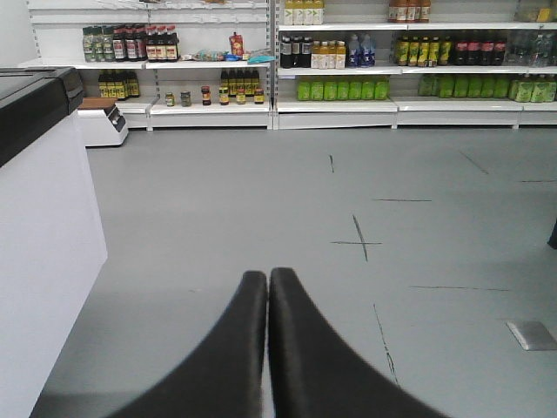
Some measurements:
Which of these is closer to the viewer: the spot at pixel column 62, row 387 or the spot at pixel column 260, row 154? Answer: the spot at pixel column 62, row 387
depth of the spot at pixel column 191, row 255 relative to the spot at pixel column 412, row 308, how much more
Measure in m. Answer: approx. 0.29 m
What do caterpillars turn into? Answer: Caterpillars turn into butterflies or moths.
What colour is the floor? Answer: The floor is grey.
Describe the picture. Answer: A wide, empty grey floor leads to white shelves stocked with rows of bottles and jars, with a white, black-topped block at the left and a dark gripper-like shape in the foreground.
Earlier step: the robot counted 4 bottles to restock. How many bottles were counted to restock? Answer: 4 bottles
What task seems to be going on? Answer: Possibly approaching shelves of bottles
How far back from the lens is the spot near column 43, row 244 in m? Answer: approx. 0.82 m
